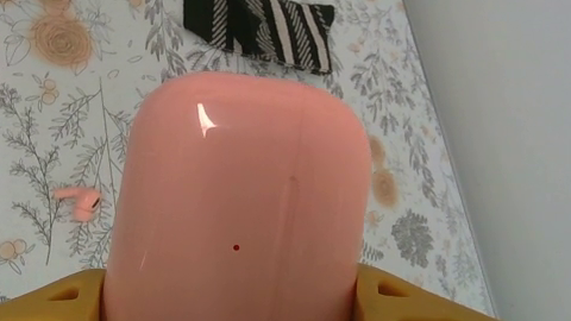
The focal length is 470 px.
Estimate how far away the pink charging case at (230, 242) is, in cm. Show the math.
Actual span ~ 4.2 cm
Opposite edges: (114, 225), (358, 261)
Span in the image = sqrt((358 - 114)**2 + (261 - 225)**2) = 247 px
Distance from the camera = focal length * actual span / span in the image = 470 * 4.2 / 247 = 8.0 cm
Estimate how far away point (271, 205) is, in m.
0.076
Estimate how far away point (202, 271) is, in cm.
7.5
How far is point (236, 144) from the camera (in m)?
0.077
